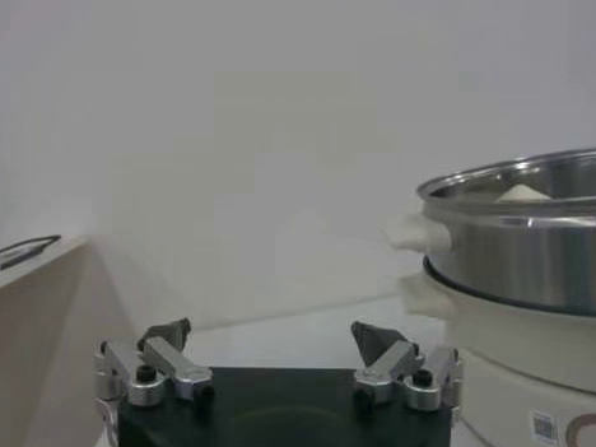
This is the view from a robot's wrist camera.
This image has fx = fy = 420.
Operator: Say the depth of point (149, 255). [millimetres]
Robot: 711 mm.
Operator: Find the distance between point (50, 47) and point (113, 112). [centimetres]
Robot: 14.9 cm.
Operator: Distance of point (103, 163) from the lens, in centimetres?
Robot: 68.5 cm.
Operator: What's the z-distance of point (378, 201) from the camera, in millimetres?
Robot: 722 mm.
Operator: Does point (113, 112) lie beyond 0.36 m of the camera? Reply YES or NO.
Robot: YES.
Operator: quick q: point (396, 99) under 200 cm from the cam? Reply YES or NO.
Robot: YES.
